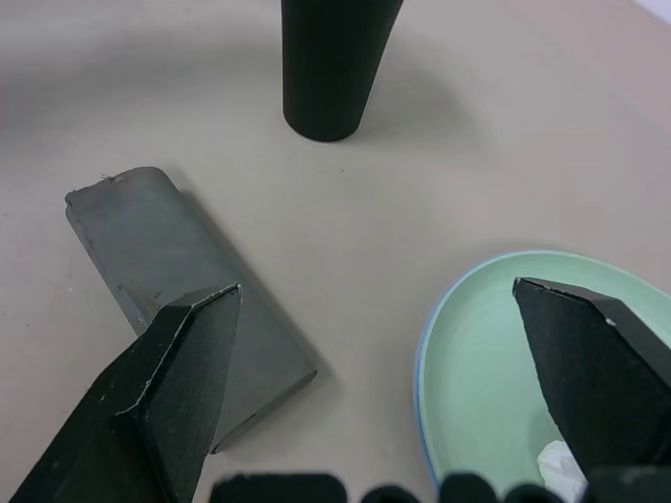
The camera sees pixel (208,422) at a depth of 82 millimetres.
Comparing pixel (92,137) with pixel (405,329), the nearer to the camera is pixel (405,329).
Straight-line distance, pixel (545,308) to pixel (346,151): 235 millimetres.
